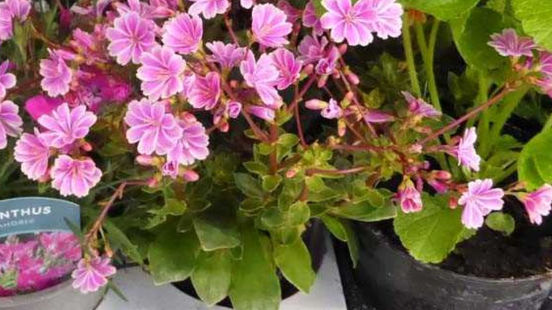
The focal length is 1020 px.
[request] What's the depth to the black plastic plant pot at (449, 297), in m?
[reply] Roughly 0.658 meters.
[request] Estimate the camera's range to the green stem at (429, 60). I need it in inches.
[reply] Its depth is about 25.0 inches.
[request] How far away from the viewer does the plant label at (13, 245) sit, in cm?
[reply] I'd say 60.6 centimeters.
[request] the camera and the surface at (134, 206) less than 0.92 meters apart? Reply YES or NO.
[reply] YES
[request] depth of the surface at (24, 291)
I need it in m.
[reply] 0.640 meters.
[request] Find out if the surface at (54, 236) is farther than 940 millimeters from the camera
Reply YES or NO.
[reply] NO
